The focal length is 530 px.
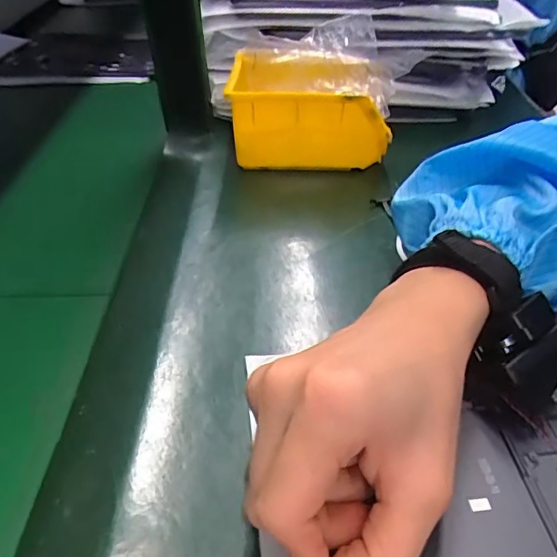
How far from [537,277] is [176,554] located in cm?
23.3

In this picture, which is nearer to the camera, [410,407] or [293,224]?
[410,407]

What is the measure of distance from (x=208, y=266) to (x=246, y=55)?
224 millimetres

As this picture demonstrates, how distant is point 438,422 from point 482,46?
42.5cm

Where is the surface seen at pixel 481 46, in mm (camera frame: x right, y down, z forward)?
(192, -220, 500)

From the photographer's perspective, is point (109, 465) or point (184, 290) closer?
point (109, 465)

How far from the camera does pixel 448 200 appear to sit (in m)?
0.317

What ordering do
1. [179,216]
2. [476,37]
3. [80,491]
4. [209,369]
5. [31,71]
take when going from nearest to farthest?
1. [80,491]
2. [209,369]
3. [179,216]
4. [476,37]
5. [31,71]

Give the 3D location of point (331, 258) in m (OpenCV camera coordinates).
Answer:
(0.038, -0.014, 0.375)

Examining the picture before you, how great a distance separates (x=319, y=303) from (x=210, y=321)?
2.80 inches

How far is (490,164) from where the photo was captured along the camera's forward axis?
0.320 meters

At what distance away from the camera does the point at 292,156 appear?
1.508 ft

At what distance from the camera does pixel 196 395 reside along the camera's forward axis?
0.282 meters

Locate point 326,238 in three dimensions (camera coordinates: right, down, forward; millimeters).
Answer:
(36, -30, 395)

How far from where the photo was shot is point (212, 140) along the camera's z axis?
50.9cm

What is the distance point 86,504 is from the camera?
234 mm

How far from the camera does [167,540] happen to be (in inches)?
8.78

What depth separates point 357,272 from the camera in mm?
363

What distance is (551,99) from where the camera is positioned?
1.097 metres

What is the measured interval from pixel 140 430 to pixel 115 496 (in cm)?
3.5

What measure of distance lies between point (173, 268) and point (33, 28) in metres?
0.839

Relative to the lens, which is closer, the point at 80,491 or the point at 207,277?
the point at 80,491

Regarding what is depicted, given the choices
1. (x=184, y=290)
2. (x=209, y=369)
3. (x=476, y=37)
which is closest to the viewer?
(x=209, y=369)
